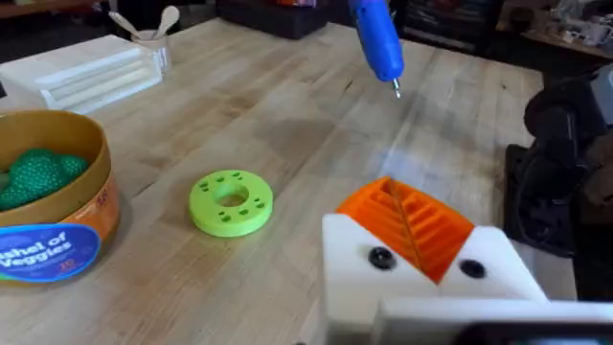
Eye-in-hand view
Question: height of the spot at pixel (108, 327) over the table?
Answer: 0.0 cm

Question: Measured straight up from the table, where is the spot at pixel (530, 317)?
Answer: 21.8 cm

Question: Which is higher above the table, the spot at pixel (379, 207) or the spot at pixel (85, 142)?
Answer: The spot at pixel (379, 207)

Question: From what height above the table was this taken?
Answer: 27.7 cm

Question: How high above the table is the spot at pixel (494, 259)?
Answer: 20.5 cm

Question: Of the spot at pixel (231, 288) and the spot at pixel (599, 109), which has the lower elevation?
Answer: The spot at pixel (231, 288)

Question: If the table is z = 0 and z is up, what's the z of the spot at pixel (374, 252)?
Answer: 20.3 cm

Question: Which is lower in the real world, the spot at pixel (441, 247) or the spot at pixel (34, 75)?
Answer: The spot at pixel (34, 75)

